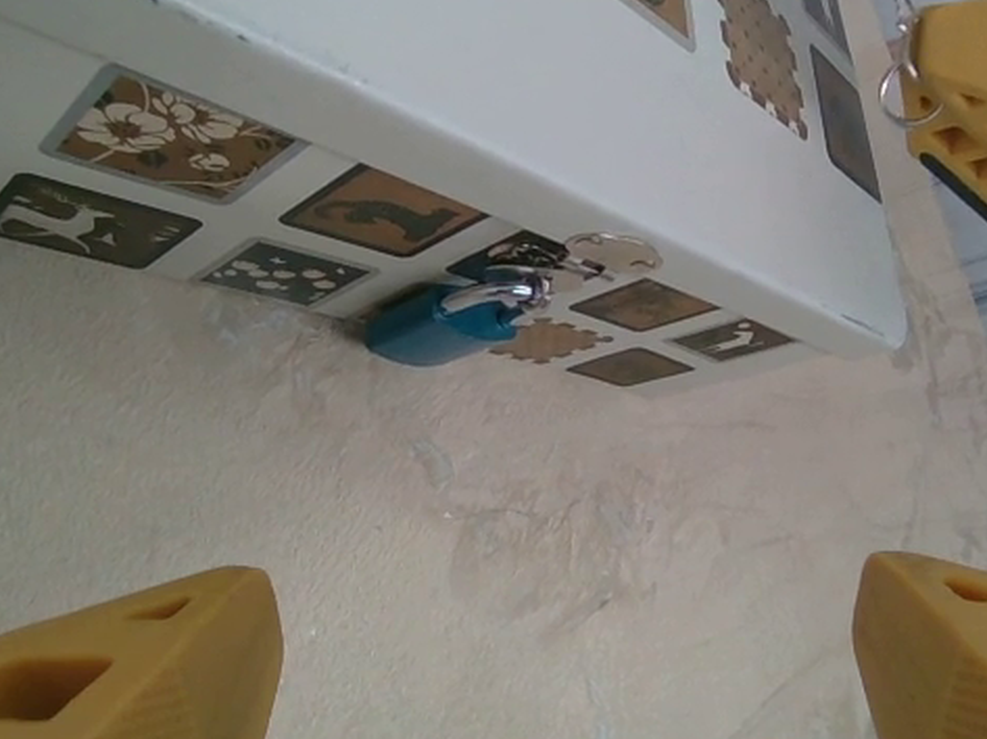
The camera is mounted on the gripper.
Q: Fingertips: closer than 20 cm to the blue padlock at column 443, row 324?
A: yes
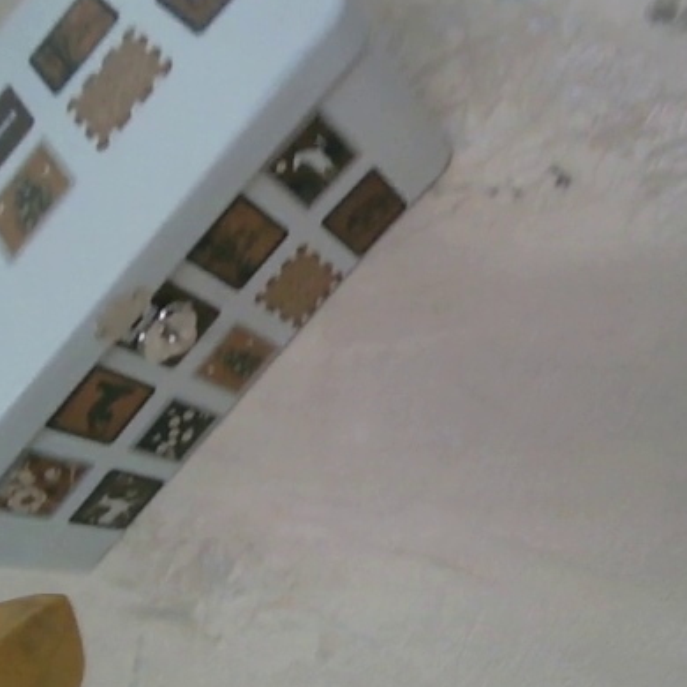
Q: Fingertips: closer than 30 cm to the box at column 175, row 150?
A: yes
